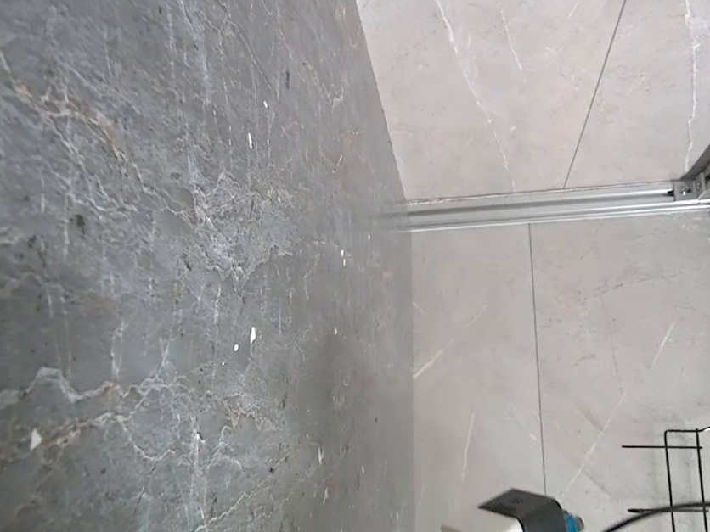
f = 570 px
Pixel [635, 50] lies at roughly 59.3 cm from the camera.
The estimated distance from pixel [61, 7] to pixel [563, 187] is 83.4 cm.
The camera sees pixel [301, 216] at a depth of 28.6 cm.
Ranking pixel [61, 7] and pixel [563, 187] by depth, the farther comes out as pixel [563, 187].
Relative to the camera, pixel [270, 322] is deeper than pixel [32, 8] by 12.2 cm.
